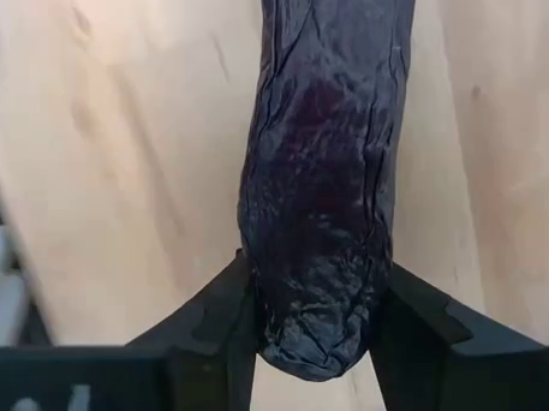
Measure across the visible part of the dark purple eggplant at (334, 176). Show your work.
Physical size ≈ 3.1 cm
Opposite edges: (243, 169), (394, 182)
Size in the image = √((394 − 243)² + (182 − 169)²) = 152 px
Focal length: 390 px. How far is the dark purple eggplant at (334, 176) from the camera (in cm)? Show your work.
Depth = focal length × physical size ÷ size in the image = 390 × 3.1 ÷ 152 = 8.0 cm
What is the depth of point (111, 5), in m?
0.111
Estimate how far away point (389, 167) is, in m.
0.078
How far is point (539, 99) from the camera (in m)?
0.098
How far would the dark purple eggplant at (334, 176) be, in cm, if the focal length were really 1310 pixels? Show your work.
Depth = focal length × physical size ÷ size in the image = 1310 × 3.1 ÷ 152 = 26.7 cm
